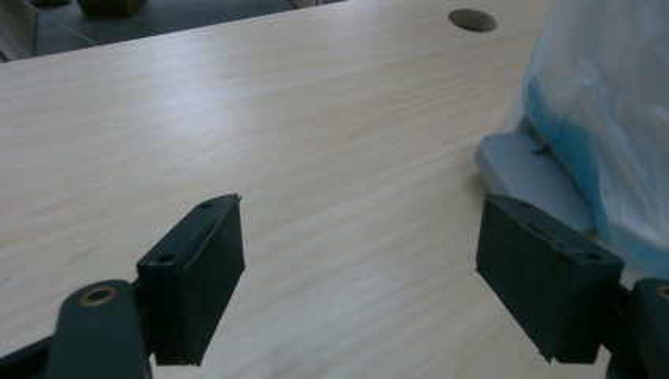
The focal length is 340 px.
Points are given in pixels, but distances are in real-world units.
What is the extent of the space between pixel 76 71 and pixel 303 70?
0.567 feet

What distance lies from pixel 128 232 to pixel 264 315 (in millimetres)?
87

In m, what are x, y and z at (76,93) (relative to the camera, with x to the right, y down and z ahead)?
(-0.185, -0.069, 0.243)

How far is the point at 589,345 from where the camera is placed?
6.6cm

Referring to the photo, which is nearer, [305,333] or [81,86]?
[305,333]

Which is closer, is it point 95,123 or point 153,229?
point 153,229

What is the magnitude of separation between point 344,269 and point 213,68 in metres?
0.20

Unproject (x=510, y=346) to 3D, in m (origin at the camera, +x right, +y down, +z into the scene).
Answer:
(0.081, 0.072, 0.157)

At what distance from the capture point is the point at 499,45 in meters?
0.32

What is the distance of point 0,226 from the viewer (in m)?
0.18

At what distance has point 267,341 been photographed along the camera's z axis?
0.500ft

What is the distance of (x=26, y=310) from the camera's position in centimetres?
15.4

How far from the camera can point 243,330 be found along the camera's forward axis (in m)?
0.15

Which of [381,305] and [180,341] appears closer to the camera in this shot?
[180,341]

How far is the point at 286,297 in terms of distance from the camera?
16.5 cm

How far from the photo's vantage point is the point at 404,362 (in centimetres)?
15.0

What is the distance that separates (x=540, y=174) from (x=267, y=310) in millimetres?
160

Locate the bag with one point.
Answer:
[608, 119]
